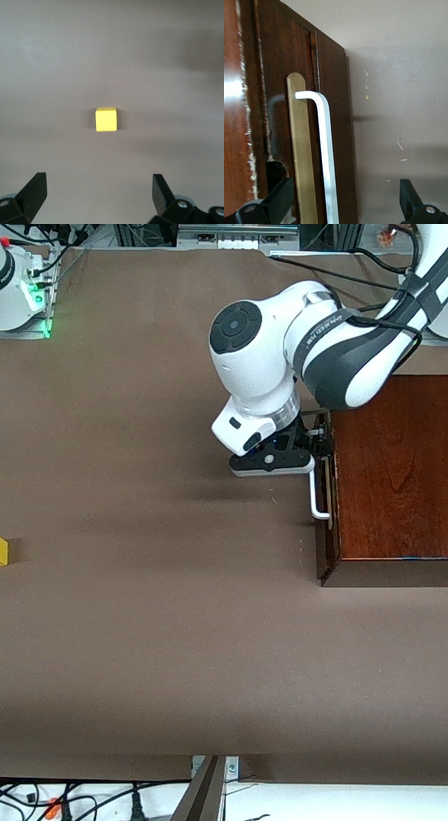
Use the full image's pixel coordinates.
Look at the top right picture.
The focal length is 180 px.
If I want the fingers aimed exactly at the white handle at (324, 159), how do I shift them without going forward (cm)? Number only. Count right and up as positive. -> -2.3, 1.7
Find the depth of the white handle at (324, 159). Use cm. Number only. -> 17.8
